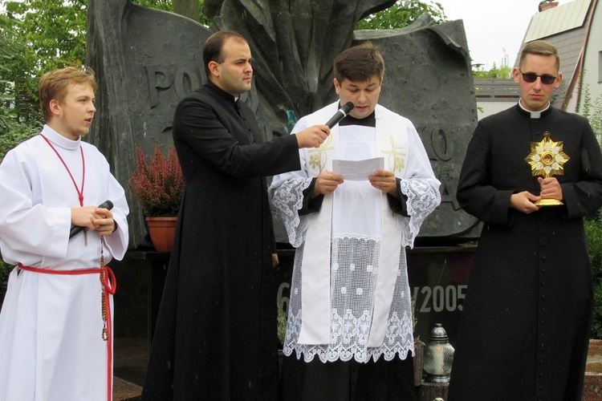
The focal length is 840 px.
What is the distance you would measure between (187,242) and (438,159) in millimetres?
3442

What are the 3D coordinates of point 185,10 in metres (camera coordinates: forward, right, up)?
(10.17, -1.41, 2.31)

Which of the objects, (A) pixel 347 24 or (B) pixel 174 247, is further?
(A) pixel 347 24

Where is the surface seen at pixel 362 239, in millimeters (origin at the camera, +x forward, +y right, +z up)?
(4281, 314, -199)

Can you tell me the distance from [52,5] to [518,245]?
16.0 meters

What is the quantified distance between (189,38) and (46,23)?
43.7ft

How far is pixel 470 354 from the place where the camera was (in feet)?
14.4

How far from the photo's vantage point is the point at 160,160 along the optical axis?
5199 mm

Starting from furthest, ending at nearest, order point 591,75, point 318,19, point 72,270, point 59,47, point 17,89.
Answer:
point 591,75, point 59,47, point 17,89, point 318,19, point 72,270

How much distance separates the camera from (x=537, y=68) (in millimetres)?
4266

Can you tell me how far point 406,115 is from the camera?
7066mm

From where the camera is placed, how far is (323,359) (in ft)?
13.6

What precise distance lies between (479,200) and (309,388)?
4.25 feet

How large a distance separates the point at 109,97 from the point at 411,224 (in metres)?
2.48

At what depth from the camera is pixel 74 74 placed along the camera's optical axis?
4133mm

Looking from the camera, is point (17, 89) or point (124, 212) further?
point (17, 89)

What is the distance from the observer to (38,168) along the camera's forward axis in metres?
3.99

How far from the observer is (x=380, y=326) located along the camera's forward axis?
4199 millimetres

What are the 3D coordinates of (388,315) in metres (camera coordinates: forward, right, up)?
(4.26, 0.44, -0.59)

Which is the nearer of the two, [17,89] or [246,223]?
[246,223]

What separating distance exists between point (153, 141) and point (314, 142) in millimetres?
2085

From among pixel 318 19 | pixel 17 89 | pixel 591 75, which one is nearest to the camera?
pixel 318 19

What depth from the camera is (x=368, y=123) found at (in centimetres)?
446
